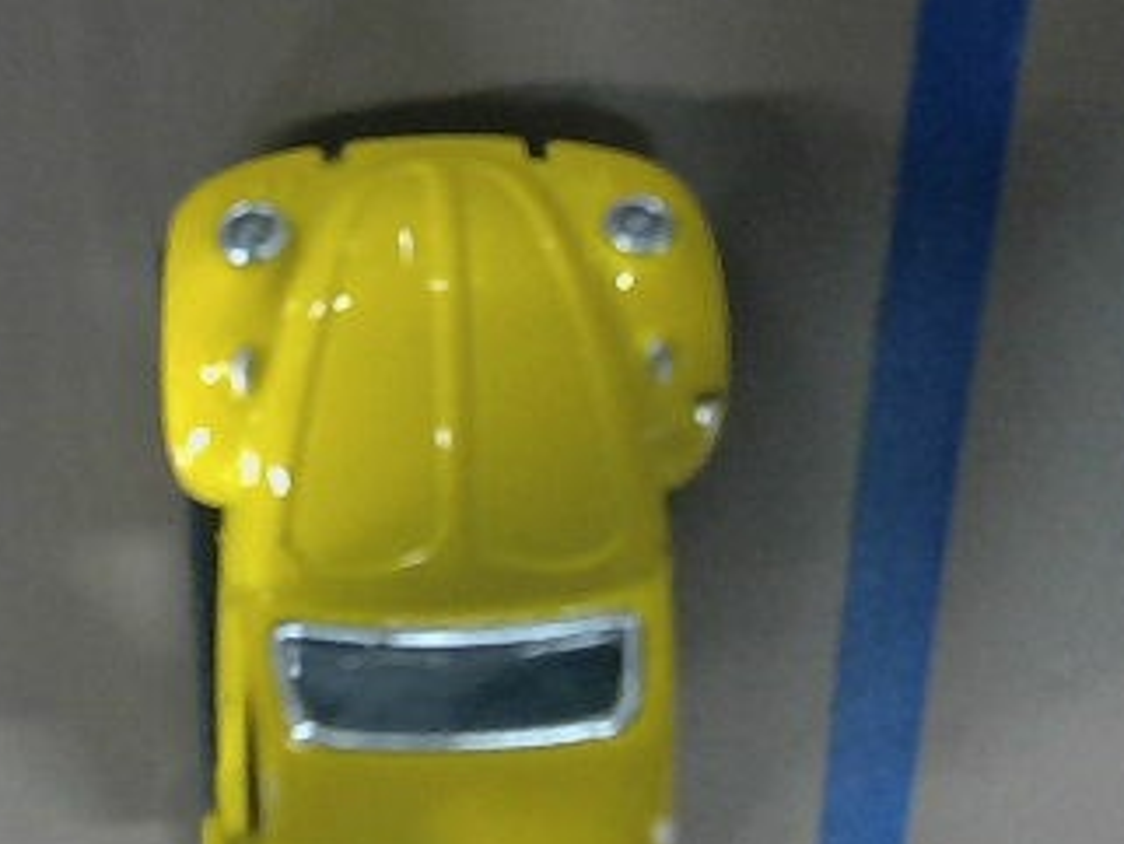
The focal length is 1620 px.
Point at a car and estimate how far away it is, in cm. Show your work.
Position in the image: (449, 341)
Opposite edges: (215, 632), (674, 632)
Span in the image = 674 − 215 = 459 px
True span ≈ 4.0 cm
Distance from the camera = focal length × true span / span in the image = 1620 × 4.0 / 459 = 14.1 cm
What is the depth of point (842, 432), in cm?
16.7
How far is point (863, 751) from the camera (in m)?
0.184
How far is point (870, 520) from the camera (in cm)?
17.2
